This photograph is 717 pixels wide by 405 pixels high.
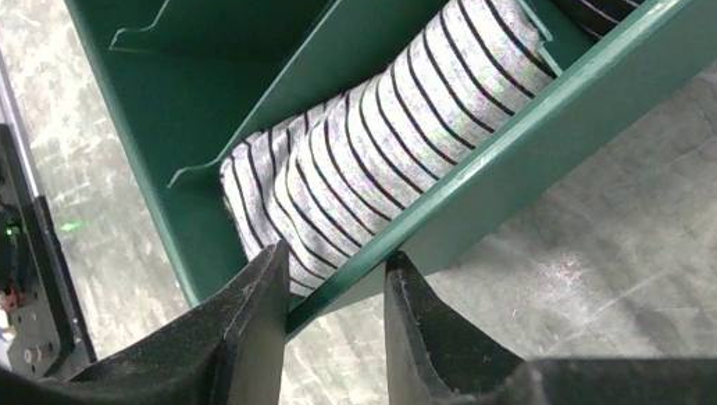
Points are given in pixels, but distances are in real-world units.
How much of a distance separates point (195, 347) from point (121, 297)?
31.7 centimetres

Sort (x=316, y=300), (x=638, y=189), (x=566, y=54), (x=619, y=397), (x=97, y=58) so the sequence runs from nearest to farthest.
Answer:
1. (x=619, y=397)
2. (x=566, y=54)
3. (x=316, y=300)
4. (x=638, y=189)
5. (x=97, y=58)

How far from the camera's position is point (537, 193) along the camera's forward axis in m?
0.182

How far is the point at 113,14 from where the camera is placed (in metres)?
0.216

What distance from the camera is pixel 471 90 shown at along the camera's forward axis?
0.457 feet

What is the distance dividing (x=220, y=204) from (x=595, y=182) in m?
0.114

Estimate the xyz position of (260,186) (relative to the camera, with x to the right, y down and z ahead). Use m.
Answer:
(-0.028, -0.005, 0.173)

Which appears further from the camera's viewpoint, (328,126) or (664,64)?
(328,126)

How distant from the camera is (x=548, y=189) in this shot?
0.188 metres

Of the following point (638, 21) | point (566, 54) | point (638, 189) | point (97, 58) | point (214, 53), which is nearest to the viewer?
point (638, 21)

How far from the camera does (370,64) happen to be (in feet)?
0.580

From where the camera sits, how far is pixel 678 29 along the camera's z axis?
0.359 ft

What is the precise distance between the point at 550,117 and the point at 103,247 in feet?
1.129

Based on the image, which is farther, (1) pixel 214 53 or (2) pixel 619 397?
(1) pixel 214 53

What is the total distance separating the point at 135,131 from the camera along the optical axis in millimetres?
193

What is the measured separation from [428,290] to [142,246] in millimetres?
280

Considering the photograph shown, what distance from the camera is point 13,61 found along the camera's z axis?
473 millimetres

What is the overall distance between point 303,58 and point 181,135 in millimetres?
59

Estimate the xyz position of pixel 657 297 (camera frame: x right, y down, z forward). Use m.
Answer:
(0.084, 0.027, 0.169)

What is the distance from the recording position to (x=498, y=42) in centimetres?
13.4

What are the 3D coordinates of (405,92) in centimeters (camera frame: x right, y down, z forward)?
(1.1, -2.8, 15.0)

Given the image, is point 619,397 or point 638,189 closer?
point 619,397

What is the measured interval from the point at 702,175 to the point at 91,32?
0.649 ft
